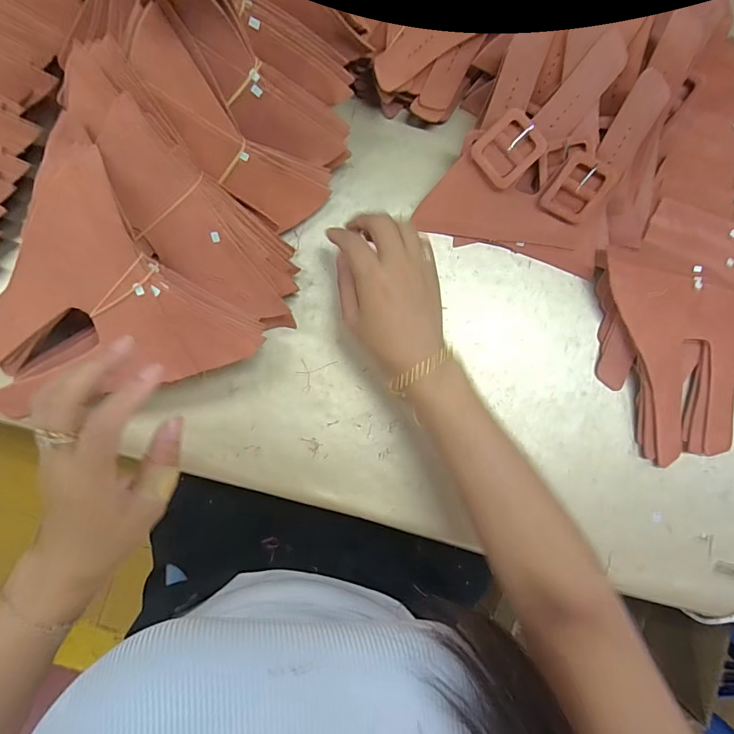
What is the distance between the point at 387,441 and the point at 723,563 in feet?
1.14

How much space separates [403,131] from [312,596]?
16.71 inches

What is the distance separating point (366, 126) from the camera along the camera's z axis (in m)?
0.43

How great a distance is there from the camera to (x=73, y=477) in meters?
0.25

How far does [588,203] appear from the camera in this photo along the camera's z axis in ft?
1.30

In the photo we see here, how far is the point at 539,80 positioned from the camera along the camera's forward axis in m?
0.37

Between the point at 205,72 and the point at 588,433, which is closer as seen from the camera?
the point at 205,72

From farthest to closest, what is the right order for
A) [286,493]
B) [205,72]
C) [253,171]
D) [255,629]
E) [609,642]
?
1. [286,493]
2. [253,171]
3. [205,72]
4. [609,642]
5. [255,629]

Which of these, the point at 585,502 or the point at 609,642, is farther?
the point at 585,502

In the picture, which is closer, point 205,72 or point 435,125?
point 205,72

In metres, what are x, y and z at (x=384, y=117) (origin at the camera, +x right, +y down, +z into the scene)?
(0.017, -0.240, 0.428)

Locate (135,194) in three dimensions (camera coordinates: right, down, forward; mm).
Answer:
(-158, -118, 305)

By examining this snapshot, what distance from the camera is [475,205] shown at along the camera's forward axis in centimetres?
41.1

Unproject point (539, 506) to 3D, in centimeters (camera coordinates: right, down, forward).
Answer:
(12.6, 10.2, 32.4)

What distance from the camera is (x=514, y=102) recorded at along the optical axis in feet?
1.25

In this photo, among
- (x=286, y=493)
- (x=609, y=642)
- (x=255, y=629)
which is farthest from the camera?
(x=286, y=493)

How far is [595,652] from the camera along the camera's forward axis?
0.28 m

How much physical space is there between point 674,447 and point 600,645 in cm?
22.7

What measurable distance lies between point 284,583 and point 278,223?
1.002 feet

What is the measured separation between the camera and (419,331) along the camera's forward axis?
33.3 cm

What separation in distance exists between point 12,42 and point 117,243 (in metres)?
0.22

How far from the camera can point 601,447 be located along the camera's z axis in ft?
1.40

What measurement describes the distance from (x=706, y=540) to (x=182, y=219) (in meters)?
0.55
